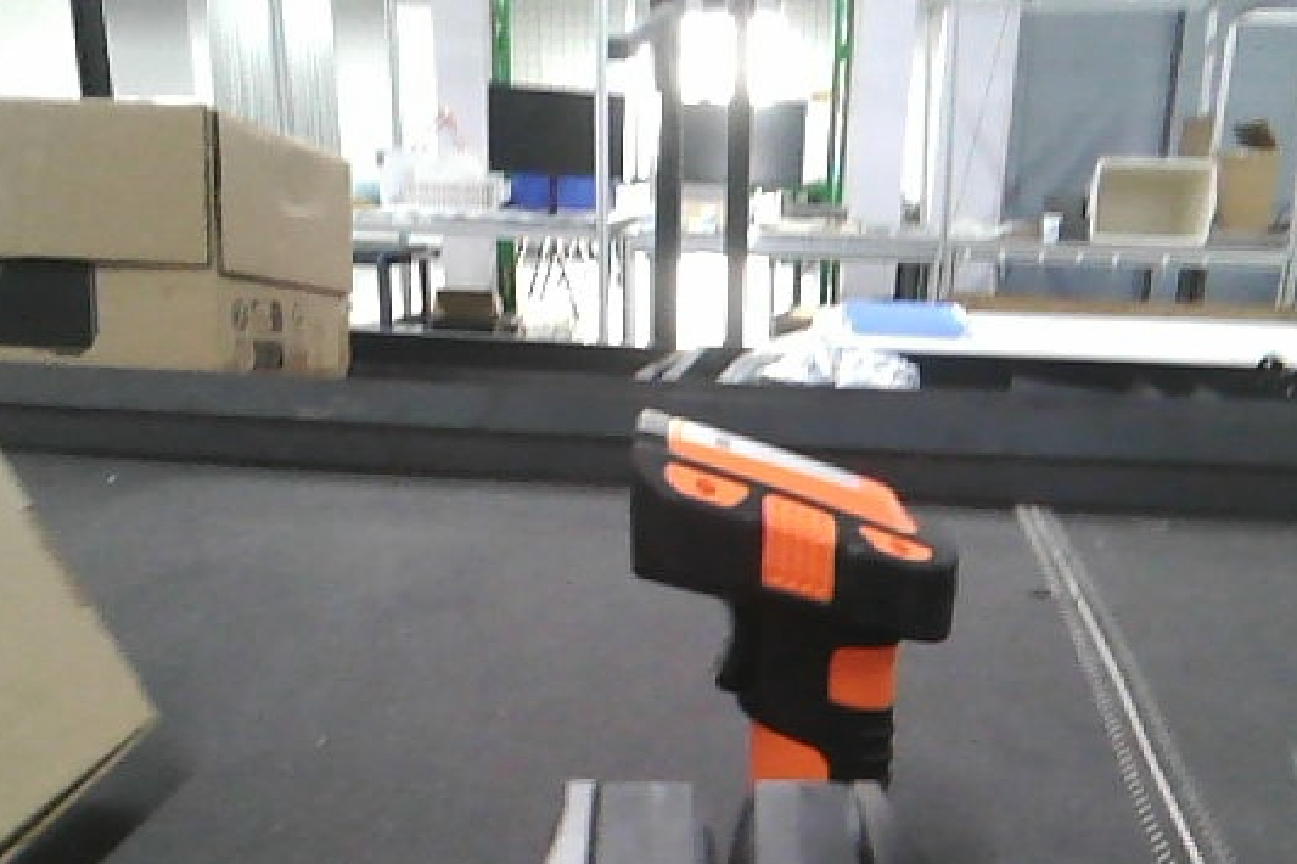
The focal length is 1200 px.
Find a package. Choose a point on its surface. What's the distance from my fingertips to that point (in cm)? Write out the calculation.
Where the fingertips would meet: at (721, 847), depth ≈ 12.0 cm
Package: at (93, 212), depth ≈ 100.5 cm
Ahead = object depth - fingertip depth = 100.5 - 12.0 = 88.5 cm
Right of the fingertips ≈ -52.1 cm
Down from the fingertips ≈ -31.0 cm
Straight-line distance = √(ahead² + right² + down²) = √(88.5² + (-52.1)² + (-31.0)²) = 107.3 cm
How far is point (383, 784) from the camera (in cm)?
52.2
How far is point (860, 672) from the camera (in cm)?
35.8
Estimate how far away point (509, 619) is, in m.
0.71
